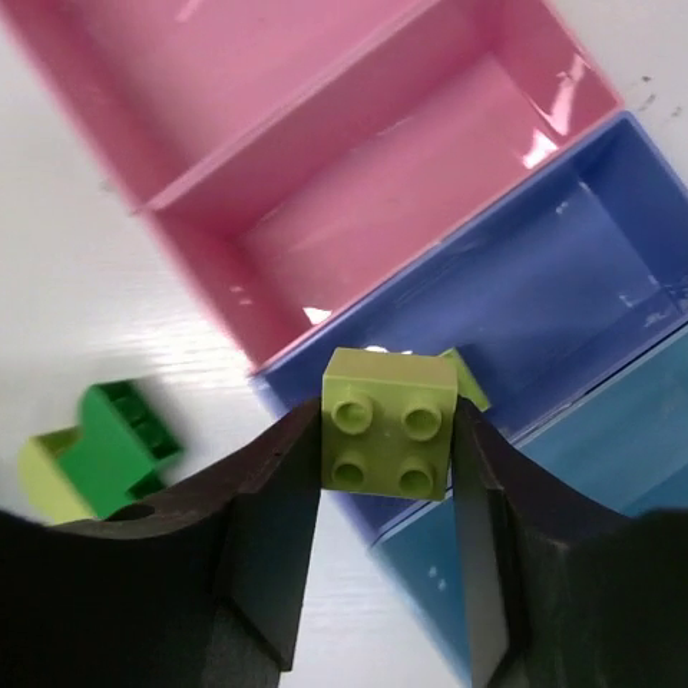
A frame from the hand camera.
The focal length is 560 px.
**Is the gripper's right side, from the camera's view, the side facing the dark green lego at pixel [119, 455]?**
no

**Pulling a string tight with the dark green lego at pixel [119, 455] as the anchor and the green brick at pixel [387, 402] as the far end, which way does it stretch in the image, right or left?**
right

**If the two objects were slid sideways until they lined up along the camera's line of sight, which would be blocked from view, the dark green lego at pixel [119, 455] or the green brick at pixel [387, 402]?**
the dark green lego

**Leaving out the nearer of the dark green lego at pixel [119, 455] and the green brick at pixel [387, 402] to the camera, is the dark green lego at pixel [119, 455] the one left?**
yes

